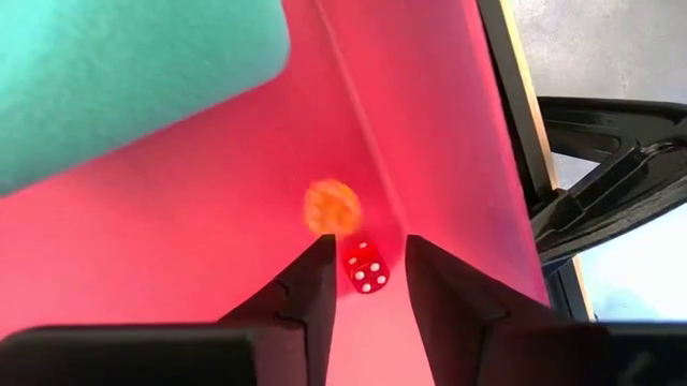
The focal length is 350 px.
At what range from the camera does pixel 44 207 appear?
10.2cm

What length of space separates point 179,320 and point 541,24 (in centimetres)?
123.7

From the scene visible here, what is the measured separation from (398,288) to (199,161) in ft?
0.27

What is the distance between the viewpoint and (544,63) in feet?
3.49

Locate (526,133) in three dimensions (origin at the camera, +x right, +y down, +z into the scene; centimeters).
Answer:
(6.1, -1.9, 11.6)

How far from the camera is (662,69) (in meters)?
1.15

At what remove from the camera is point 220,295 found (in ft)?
0.40

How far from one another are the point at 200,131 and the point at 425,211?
0.253ft

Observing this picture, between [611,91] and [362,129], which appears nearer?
[362,129]

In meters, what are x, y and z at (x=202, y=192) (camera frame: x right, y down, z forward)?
(-0.044, 0.000, 0.109)

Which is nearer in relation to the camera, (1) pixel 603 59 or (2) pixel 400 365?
(2) pixel 400 365

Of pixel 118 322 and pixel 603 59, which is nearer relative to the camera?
pixel 118 322

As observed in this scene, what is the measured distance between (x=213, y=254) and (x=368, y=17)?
8.8 centimetres

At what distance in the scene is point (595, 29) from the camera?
41.81 inches

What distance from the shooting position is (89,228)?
0.11 metres

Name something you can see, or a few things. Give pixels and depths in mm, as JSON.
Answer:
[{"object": "tiny red die", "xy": [365, 267], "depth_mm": 122}]

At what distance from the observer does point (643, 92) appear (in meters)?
1.16

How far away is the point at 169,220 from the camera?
11.0cm
